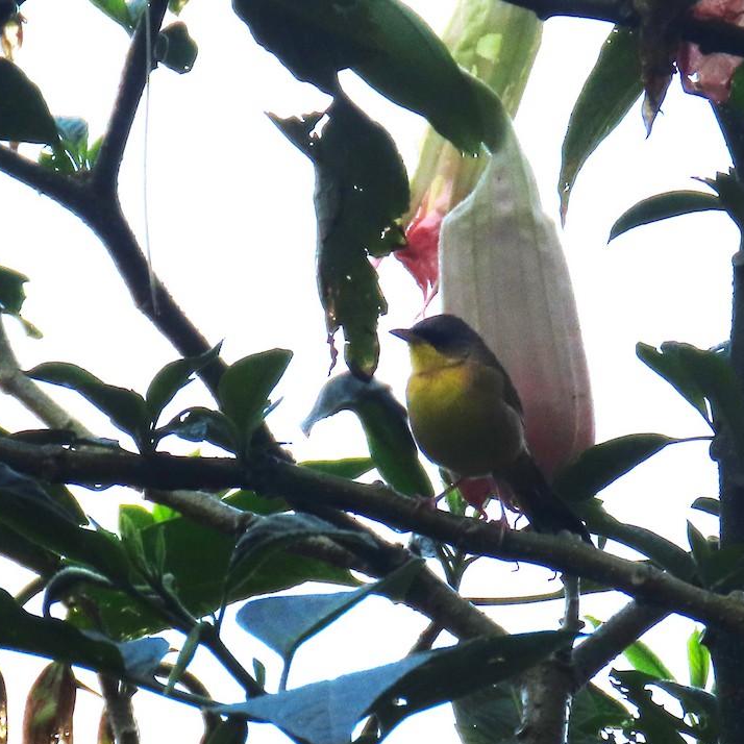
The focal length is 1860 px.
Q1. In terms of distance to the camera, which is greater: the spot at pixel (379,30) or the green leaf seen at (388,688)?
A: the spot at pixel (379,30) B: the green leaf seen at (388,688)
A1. A: the spot at pixel (379,30)

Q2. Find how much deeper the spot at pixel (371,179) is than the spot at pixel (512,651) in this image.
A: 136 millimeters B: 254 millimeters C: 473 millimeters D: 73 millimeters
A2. B: 254 millimeters

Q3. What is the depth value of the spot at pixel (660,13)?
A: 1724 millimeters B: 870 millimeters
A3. B: 870 millimeters

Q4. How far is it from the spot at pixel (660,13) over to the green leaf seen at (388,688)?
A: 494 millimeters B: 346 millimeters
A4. B: 346 millimeters

